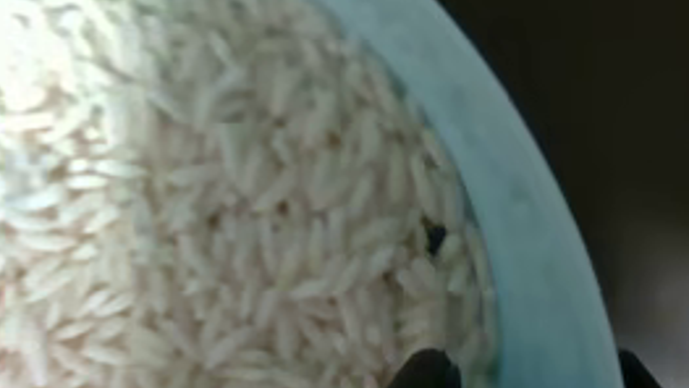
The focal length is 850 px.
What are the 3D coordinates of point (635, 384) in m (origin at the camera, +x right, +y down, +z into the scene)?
(0.028, 0.018, 0.080)

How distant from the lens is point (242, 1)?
0.098 metres

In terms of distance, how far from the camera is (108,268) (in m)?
0.108

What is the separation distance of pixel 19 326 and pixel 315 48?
0.048 m

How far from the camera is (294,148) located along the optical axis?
0.327ft

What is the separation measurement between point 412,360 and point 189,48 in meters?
0.043

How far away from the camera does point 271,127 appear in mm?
100

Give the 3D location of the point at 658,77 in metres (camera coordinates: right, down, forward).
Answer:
(0.040, -0.014, 0.102)

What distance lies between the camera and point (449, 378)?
0.090m

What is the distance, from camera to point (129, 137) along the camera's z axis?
10.4 centimetres

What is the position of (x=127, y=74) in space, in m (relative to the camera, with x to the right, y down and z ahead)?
(-0.024, -0.014, 0.103)

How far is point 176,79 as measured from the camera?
101 mm

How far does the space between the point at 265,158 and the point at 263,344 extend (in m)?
0.022

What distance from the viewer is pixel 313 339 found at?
103 millimetres

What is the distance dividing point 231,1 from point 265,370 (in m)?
0.043

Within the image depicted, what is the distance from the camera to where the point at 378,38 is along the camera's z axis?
93mm
